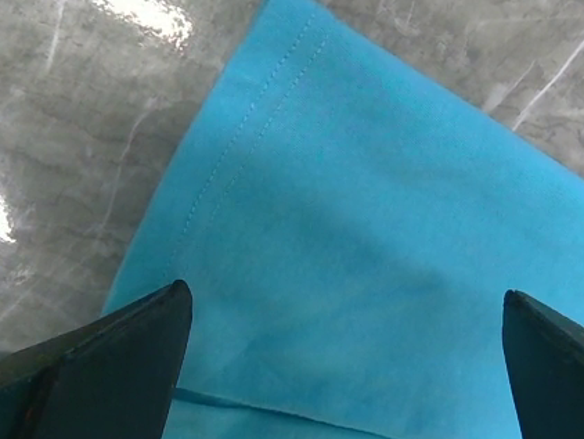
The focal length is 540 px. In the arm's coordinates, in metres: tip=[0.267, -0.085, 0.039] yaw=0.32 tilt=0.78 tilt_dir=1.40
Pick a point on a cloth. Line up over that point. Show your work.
Cloth: at (348, 219)
Spot straight below the gripper: (311, 273)
Error right in the image ≈ 0.012 m
Error up in the image ≈ 0.017 m
Image right, in the arm's axes = (cos(yaw), sin(yaw)) = (cos(0.32), sin(0.32)) = (0.949, 0.315)
Image up, in the arm's axes = (-sin(yaw), cos(yaw)) = (-0.315, 0.949)
Move = error right × image right + error up × image up = 0.012 × (0.949, 0.315) + 0.017 × (-0.315, 0.949) = (0.006, 0.020) m
Target = tip + move = (0.267, -0.085) + (0.006, 0.020) = (0.273, -0.065) m
Distance to move = √(0.006² + 0.020²) = 0.021 m
Lined up before the move (within 0.02 m)? 0.021 ≥ 0.02, so no
